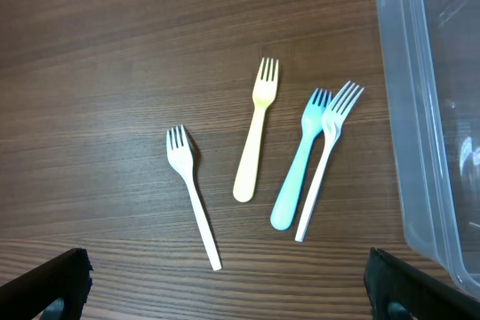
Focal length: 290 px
Prompt: how far sideways is the blue fork @ column 288, row 196 from the tool tip
Measure in centimeters. Number only. Use signs: + is right.
Response: +6

Prompt: how far sideways is the thin white fork @ column 180, row 156 from the tool tip
Measure in centimeters. Number only. Use signs: + is right.
Response: -5

Prompt: how far sideways is the yellow plastic fork @ column 265, row 90 from the tool tip
Measure in centimeters. Number only. Count right as positive.
Response: +4

Prompt: Would the yellow plastic fork @ column 265, row 90 remain out ahead of the end effector after it moves 10 cm forward? Answer yes or no.
Response: Yes

